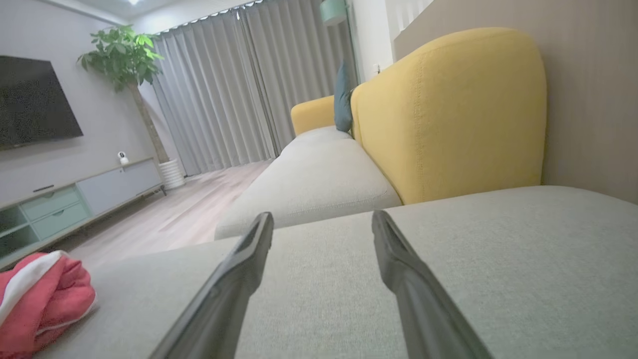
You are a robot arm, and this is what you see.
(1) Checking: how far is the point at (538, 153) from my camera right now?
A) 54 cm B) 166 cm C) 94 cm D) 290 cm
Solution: A
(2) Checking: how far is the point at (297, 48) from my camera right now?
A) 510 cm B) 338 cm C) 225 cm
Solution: B
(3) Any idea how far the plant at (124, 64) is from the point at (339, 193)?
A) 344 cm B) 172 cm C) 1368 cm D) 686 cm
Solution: A
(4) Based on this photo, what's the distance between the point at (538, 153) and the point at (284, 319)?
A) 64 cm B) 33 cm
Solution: A
